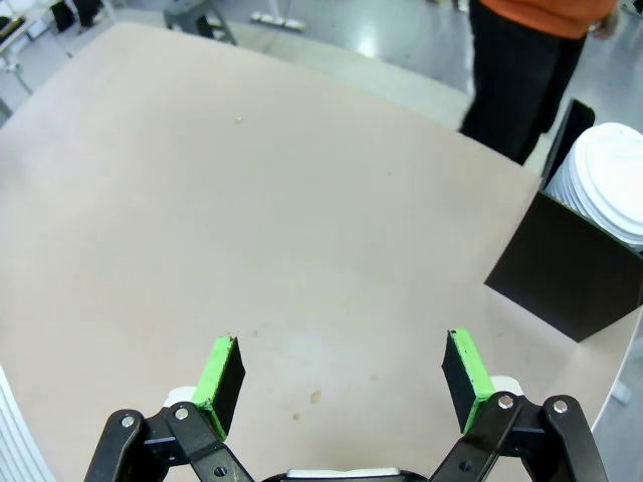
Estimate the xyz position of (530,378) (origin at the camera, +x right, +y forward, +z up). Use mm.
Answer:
(178, 263, -109)

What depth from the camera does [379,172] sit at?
377mm

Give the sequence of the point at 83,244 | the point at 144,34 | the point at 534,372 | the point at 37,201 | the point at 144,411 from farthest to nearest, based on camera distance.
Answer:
the point at 144,34, the point at 37,201, the point at 83,244, the point at 144,411, the point at 534,372

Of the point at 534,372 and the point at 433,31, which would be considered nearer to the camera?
the point at 534,372

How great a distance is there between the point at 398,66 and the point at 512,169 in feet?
5.292

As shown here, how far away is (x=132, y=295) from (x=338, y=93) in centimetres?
34.7

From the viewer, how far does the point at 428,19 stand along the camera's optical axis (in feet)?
6.239

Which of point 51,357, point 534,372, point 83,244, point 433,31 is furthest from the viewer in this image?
point 433,31

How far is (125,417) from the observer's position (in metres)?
0.083

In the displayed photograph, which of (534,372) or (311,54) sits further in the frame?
(311,54)

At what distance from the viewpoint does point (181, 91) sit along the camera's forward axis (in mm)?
507

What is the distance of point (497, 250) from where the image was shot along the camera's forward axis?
0.319 meters

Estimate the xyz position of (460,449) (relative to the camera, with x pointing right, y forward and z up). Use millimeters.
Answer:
(32, 71, -46)

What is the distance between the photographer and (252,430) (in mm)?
281

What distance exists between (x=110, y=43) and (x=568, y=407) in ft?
3.275

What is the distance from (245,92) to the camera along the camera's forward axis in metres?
0.474

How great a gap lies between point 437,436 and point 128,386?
0.954 feet

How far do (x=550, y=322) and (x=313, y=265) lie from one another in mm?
225

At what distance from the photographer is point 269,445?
273 millimetres

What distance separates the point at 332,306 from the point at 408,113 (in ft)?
0.816

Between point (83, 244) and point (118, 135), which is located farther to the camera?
point (118, 135)

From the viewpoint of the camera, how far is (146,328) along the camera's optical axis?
337mm

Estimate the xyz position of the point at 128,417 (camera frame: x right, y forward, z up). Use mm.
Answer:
(-53, 84, -46)
